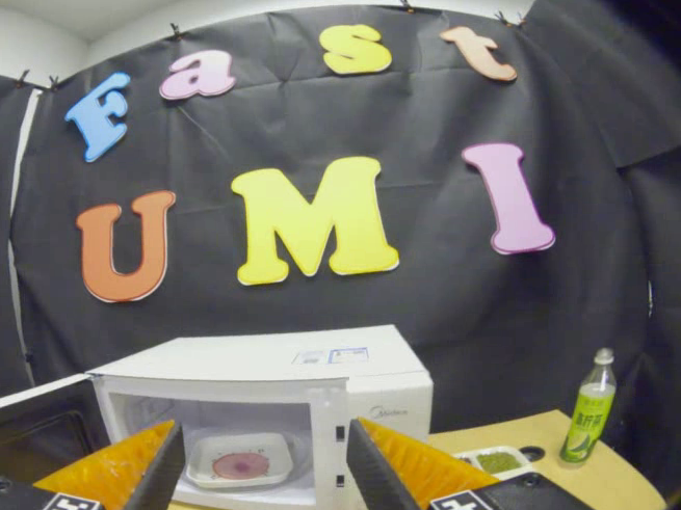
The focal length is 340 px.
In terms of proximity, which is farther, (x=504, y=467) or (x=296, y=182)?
(x=296, y=182)

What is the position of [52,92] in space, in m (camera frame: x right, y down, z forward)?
(-0.851, -0.667, 0.645)

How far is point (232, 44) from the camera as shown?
29.91 inches

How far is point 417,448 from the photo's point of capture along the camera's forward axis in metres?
0.110

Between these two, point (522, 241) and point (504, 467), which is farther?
point (522, 241)

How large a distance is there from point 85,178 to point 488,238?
39.64 inches

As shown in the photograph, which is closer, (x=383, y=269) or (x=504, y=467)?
(x=504, y=467)

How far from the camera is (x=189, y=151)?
0.727 meters

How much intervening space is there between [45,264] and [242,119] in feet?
2.301

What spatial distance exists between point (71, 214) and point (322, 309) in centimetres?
72.3

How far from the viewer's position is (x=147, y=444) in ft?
0.311

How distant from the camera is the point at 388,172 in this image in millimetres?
721

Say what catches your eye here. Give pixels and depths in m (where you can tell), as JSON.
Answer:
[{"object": "microwave", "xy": [260, 424]}, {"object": "white plate", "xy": [241, 461], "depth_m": 0.386}, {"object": "green bottle", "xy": [587, 409]}]

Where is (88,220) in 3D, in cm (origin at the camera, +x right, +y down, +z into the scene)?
(-63.0, -12.4, 67.2)

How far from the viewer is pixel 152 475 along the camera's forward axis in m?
0.074

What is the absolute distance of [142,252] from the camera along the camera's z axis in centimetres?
69.4

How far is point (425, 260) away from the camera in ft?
2.240

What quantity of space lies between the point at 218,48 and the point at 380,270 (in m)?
0.837
